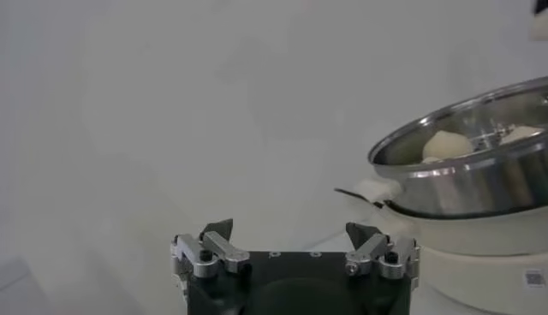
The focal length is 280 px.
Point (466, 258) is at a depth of 34.5 cm.
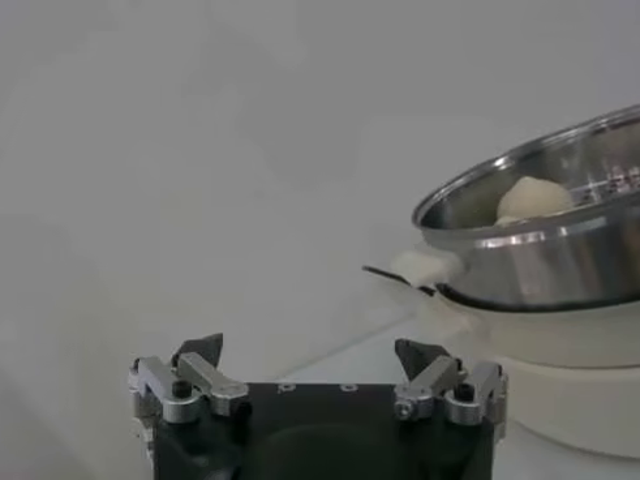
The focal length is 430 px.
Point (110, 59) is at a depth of 56.0 cm.
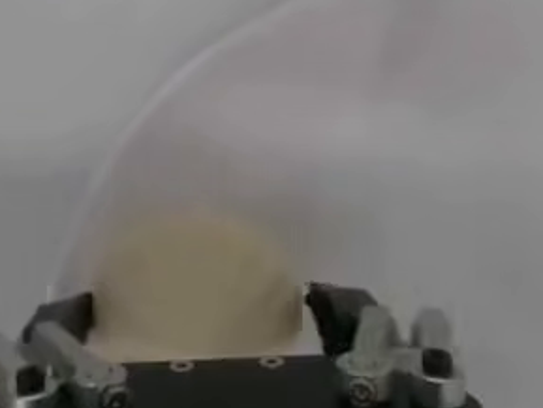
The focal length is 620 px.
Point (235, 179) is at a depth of 24.7 cm.
